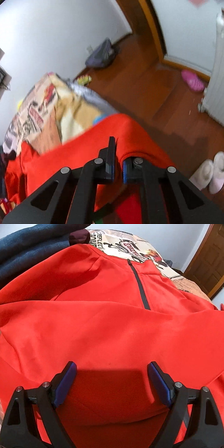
Which object lies further away from the lens, the wooden floor @ (145, 86) or the pink shoe @ (192, 82)?
A. the pink shoe B. the wooden floor
B
The spot at (163, 170) — depth?
A. 6.4 cm B. 12.6 cm
A
Depth to the spot at (204, 105), please.
A. 47.4 cm B. 27.5 cm
A
